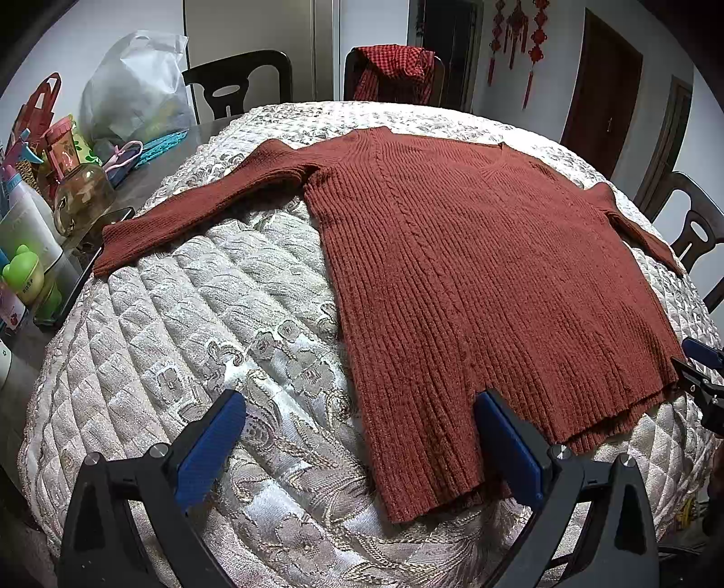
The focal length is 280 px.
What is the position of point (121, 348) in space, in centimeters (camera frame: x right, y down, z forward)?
(-14.6, 2.3, 12.4)

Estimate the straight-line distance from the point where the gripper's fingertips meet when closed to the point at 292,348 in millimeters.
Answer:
35

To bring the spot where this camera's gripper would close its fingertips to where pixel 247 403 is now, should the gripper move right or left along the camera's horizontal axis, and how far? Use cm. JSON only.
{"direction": "left", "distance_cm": 4.9}

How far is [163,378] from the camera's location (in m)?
0.116

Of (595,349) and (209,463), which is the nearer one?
(209,463)

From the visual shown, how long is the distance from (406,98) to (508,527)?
1.201 metres

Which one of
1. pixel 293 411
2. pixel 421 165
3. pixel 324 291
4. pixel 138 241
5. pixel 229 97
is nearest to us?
pixel 293 411

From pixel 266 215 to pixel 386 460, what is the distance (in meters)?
0.189

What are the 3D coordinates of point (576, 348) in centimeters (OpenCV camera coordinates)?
(12.3, 2.1, 12.1)

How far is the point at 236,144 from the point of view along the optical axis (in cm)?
33.1

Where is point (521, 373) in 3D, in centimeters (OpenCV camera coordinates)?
(7.6, 3.0, 11.3)

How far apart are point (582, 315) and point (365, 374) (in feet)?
0.477

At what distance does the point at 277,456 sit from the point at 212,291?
10.5 cm

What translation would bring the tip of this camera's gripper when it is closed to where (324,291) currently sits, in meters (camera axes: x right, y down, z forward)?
(-0.019, -0.046, 0.024)

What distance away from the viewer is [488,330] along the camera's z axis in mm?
129

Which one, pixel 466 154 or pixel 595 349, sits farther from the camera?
pixel 466 154

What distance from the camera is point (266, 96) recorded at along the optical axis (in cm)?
62.5

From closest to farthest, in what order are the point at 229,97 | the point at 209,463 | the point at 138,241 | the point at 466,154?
the point at 209,463
the point at 138,241
the point at 466,154
the point at 229,97

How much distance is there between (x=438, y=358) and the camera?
0.386ft

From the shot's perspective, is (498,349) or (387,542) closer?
(387,542)

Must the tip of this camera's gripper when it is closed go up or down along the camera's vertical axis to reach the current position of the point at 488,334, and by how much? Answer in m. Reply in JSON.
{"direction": "up", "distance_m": 0.023}

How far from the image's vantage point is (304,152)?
244mm

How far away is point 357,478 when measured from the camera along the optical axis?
9.5 centimetres

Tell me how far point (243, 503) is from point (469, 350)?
0.119m

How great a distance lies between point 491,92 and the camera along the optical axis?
2.215 m

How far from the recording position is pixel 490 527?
79 mm

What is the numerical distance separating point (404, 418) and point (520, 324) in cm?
8.3
